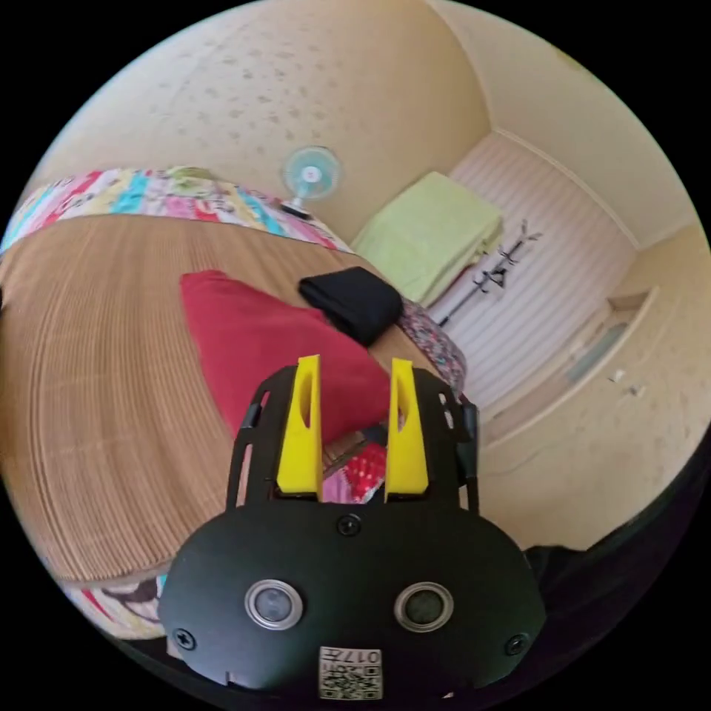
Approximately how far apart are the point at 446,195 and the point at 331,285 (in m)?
1.931

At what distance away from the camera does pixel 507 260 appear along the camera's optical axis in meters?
1.596

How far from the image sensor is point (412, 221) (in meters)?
1.688

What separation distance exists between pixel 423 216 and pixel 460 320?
1.139 metres

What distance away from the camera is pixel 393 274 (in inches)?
73.20

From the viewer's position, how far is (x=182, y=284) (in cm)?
28.6

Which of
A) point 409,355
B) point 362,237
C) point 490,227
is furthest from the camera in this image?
point 362,237

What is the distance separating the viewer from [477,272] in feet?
5.961

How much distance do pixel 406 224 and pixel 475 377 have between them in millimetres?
1780

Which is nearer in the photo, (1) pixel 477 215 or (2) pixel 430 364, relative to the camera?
(2) pixel 430 364

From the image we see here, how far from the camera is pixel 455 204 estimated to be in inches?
59.09

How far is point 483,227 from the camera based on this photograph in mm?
1430

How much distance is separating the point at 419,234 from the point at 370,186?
641mm

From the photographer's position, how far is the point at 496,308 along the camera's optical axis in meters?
1.850

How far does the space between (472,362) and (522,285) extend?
1001mm

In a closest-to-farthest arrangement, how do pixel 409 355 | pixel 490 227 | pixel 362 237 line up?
pixel 409 355
pixel 490 227
pixel 362 237

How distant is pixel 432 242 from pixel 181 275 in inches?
75.03

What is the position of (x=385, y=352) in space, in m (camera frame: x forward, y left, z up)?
(0.588, -0.071, 0.024)

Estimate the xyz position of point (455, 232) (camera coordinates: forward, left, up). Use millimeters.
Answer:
(1551, -851, 1150)

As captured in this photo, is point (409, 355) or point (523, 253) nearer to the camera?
point (409, 355)

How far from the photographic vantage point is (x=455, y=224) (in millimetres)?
1533

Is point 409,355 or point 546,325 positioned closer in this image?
point 409,355

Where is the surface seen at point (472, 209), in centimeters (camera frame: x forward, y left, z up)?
(144.0, -103.0, 138.1)
